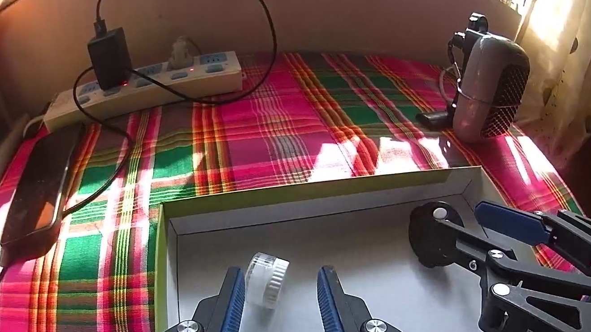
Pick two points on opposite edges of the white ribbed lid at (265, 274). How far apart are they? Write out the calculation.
Actual span: about 2.7 cm
Edges: (256, 305), (271, 255)
Span in pixels = sqrt((271 - 256)^2 + (305 - 255)^2) = 52 px
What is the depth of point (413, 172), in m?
0.17
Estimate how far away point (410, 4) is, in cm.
33.7
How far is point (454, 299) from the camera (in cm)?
15.1
